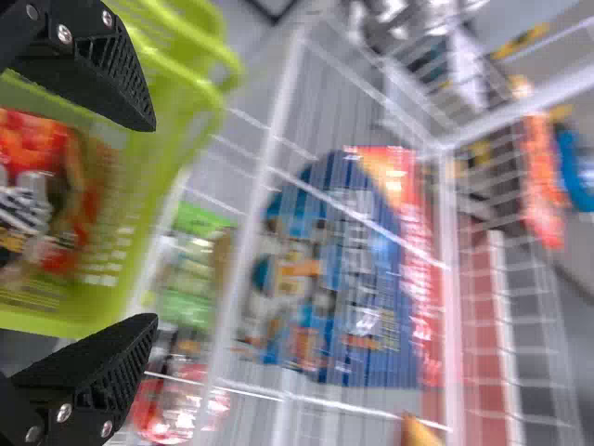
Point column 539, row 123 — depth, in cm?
127.6
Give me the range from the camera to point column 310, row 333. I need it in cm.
40.0
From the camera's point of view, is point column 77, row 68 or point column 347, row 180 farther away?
point column 347, row 180
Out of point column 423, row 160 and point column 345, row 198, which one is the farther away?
point column 423, row 160
